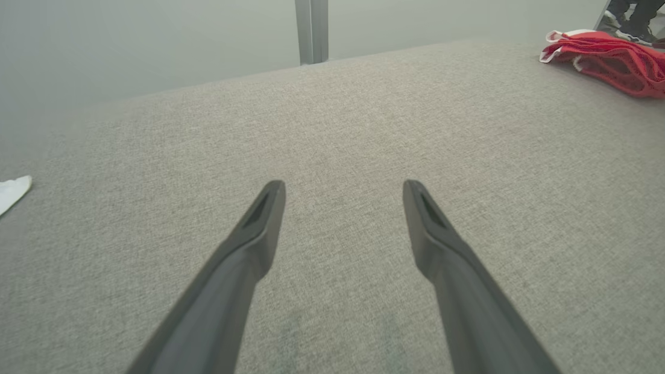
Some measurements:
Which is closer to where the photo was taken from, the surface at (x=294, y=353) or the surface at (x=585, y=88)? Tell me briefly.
That's the surface at (x=294, y=353).

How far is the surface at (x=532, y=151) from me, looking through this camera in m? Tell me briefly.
About 0.244 metres from the camera.

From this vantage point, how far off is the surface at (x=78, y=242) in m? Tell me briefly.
It's 0.181 metres away.

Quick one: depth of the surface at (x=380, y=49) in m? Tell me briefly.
0.753 metres or so.

